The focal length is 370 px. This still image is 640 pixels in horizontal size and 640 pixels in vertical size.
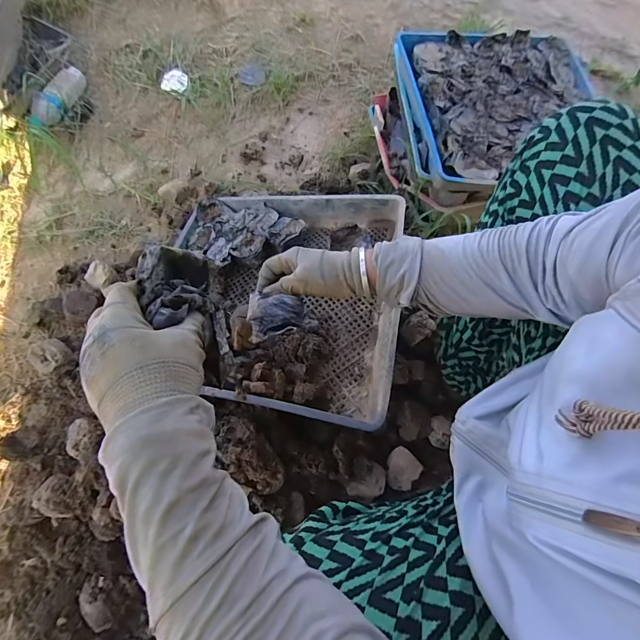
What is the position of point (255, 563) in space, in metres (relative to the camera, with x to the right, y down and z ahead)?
(-0.034, 0.126, 0.191)

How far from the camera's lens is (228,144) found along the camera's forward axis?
0.991 m

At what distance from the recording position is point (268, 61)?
1156 millimetres

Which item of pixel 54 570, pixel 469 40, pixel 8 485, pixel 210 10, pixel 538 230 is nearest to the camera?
pixel 538 230

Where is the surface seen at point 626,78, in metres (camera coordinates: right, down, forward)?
(0.921, -0.727, 1.107)

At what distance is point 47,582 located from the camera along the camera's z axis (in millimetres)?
535

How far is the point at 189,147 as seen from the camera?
0.998m

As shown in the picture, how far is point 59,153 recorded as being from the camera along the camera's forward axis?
0.970 metres

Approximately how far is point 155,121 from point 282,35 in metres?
0.556

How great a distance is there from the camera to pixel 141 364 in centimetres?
22.6

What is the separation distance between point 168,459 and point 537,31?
70.62 inches

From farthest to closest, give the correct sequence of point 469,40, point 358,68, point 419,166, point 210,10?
point 210,10
point 358,68
point 469,40
point 419,166

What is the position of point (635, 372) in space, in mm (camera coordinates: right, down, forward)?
(163, 27, 190)

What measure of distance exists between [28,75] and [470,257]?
1.229 m

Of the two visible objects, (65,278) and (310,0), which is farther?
(310,0)

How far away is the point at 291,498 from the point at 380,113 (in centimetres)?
86.3

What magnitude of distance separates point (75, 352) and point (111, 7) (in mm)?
1275

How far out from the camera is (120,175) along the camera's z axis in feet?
3.091

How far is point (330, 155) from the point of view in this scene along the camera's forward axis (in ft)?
3.187

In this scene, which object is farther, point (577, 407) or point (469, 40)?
point (469, 40)

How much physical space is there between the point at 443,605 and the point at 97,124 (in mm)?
1286

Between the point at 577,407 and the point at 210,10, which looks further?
the point at 210,10

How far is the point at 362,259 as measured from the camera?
16.48 inches
